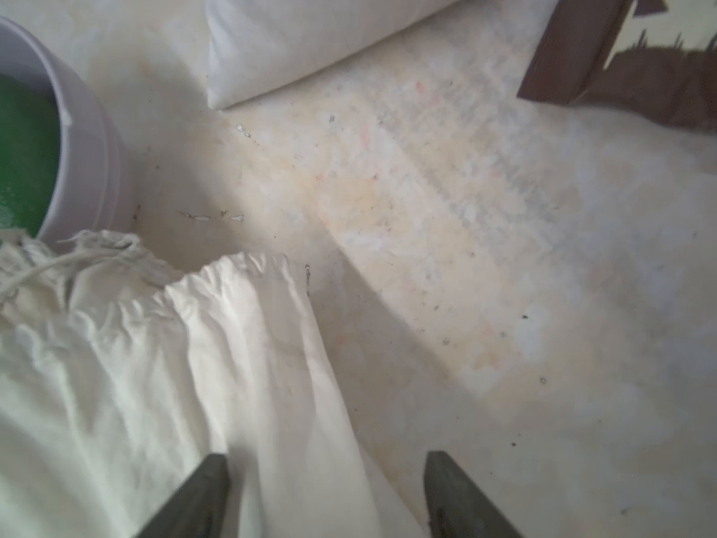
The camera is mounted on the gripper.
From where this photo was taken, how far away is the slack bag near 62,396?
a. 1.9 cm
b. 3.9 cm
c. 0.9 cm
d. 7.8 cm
d
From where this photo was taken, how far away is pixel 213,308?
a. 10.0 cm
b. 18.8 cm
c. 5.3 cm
a
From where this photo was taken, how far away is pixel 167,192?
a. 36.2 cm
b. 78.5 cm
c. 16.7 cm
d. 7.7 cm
c
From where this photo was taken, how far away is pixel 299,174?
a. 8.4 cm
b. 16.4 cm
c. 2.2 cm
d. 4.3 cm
b
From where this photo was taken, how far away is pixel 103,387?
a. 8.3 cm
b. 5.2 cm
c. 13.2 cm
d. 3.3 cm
a
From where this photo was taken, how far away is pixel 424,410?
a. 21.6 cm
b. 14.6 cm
b
